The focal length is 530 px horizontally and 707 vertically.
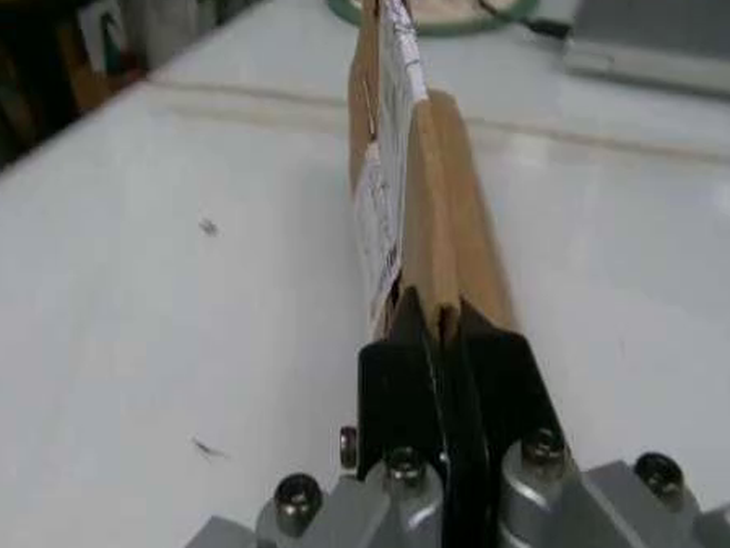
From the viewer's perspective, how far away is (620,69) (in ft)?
1.199

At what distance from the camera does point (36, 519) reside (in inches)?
6.63

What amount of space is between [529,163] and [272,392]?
0.183 m

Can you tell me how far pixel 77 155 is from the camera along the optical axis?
1.068ft

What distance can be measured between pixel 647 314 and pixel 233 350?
173 millimetres

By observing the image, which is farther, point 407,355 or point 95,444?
point 95,444

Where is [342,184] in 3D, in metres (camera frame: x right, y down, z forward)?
(-0.012, -0.036, 0.293)

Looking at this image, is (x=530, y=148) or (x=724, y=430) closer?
(x=724, y=430)

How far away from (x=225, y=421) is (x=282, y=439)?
0.023 metres

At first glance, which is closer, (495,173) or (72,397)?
(72,397)

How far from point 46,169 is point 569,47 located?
34.5 centimetres

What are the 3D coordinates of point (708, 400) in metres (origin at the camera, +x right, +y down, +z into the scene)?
(0.127, 0.035, 0.188)

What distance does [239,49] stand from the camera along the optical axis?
43.0 centimetres

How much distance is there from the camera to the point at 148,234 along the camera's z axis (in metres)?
0.269

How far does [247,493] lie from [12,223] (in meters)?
0.197

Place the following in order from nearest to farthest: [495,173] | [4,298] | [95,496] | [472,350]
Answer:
[472,350], [95,496], [4,298], [495,173]

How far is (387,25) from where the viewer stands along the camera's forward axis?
0.626 ft

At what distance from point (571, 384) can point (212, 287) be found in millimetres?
156

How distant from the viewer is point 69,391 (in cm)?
20.3

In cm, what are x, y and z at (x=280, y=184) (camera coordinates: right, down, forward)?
(-4.6, -3.7, 29.6)

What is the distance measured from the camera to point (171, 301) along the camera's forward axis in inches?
9.24

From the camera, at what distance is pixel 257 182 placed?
296 millimetres

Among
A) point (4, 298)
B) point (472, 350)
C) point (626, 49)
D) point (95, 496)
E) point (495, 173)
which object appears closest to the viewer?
point (472, 350)
